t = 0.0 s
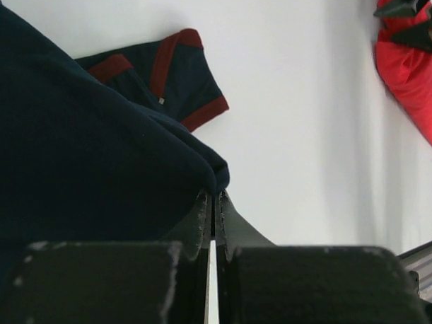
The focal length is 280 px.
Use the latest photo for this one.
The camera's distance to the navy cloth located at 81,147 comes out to 0.19 m.
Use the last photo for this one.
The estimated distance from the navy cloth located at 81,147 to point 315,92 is 0.33 m.
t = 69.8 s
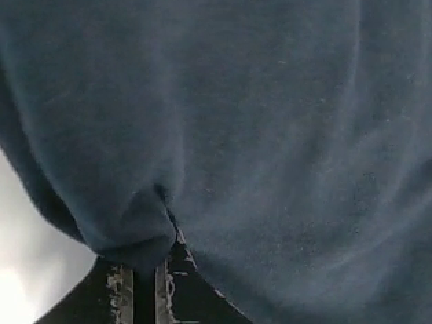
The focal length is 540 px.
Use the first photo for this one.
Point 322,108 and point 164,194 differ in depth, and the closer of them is point 164,194.
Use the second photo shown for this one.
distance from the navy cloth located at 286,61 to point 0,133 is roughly 0.08 m
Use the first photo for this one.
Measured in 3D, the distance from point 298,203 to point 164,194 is 0.26 m.
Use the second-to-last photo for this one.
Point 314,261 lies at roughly 0.03 m from the camera.
